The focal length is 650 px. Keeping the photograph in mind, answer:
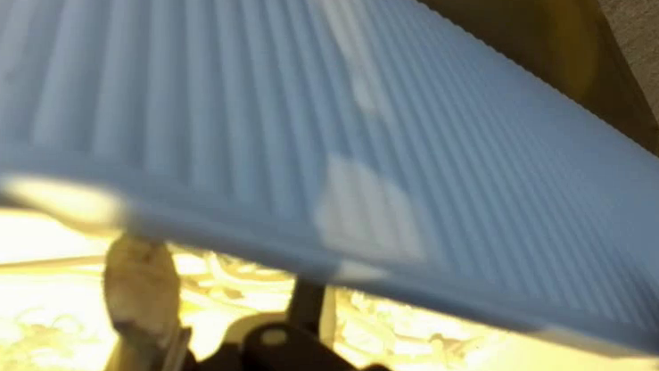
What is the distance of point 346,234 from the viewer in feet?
0.341

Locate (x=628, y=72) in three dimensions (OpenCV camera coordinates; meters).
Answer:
(0.156, -0.059, 0.330)

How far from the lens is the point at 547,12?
0.274m

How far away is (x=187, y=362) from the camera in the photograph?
0.112 meters

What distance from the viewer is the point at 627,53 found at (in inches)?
46.63

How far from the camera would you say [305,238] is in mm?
97

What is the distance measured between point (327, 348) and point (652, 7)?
1.214m

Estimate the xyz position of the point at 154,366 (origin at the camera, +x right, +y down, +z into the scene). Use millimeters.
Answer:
(-27, 29, 107)

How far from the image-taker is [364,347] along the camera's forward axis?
0.377m

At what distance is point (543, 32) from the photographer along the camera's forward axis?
280 mm

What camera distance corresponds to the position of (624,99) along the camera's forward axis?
1.091 feet

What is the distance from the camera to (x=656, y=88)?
125.5 cm

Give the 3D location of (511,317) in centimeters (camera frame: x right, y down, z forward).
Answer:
(3.3, 2.4, 11.5)
